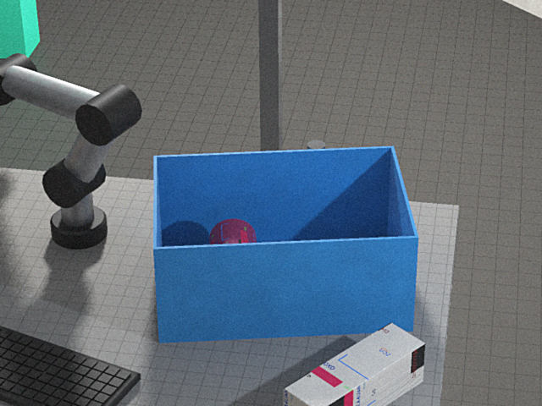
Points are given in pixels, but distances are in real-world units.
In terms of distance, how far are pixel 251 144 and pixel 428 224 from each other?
6.360ft

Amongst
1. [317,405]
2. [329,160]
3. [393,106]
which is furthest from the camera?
[393,106]

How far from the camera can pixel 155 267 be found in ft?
6.632

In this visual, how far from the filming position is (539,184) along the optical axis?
13.288 feet

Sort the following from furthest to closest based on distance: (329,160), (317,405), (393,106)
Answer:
1. (393,106)
2. (329,160)
3. (317,405)

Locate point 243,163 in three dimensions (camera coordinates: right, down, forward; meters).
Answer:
(-0.044, -0.062, 2.235)

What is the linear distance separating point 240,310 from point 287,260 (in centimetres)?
11.1

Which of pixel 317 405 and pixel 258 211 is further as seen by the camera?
pixel 258 211

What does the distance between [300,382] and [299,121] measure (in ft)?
8.251

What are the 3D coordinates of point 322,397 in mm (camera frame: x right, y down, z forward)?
(68, 259, 1883)

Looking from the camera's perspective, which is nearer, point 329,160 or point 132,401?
point 132,401

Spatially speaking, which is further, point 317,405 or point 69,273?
point 69,273

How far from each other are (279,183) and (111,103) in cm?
30.8

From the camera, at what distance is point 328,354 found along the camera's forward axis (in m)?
2.070

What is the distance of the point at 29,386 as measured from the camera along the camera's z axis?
1.992 m

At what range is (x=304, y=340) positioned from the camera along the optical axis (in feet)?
6.885

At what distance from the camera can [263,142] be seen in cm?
407.2

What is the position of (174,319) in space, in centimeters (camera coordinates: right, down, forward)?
(-14.1, 17.1, 207.4)

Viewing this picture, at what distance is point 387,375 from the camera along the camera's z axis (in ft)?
6.376

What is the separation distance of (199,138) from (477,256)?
0.997m

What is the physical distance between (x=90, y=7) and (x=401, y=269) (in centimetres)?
325.4

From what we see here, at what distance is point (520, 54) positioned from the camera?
186.82 inches

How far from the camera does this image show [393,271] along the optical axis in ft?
6.736
